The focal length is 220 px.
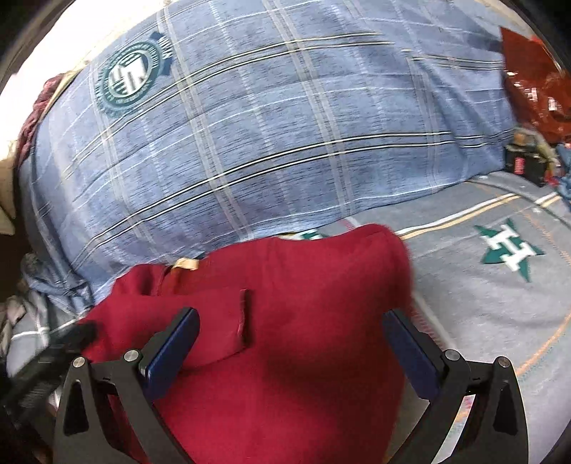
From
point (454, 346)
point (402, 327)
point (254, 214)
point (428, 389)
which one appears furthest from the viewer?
point (254, 214)

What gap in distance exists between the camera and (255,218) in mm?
321

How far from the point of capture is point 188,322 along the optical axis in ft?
0.32

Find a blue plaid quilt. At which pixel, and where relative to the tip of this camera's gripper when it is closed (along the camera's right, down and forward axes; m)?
[271,135], offset (-0.024, -0.176, 0.132)

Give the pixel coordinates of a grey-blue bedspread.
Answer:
[492,310]

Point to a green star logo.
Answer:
(510,250)

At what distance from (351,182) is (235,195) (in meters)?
0.16

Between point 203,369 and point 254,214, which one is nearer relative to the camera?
point 203,369

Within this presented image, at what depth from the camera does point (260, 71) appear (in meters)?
0.23

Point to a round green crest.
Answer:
[130, 76]

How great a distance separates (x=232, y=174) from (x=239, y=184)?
0.69 inches

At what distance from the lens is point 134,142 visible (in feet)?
0.82

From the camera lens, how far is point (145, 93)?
22.2cm

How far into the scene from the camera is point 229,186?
291 millimetres

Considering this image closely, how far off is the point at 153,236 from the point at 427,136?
0.46 meters

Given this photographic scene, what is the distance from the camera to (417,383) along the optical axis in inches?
2.56

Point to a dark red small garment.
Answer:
(293,321)

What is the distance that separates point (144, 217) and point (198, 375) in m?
0.26

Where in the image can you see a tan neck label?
[186, 263]

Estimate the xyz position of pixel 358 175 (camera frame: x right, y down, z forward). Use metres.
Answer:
(0.099, -0.095, 0.289)

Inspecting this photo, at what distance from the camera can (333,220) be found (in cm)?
27.7

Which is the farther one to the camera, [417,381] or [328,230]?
[328,230]

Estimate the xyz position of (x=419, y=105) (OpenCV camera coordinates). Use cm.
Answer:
(18.9, -19.9, 22.9)
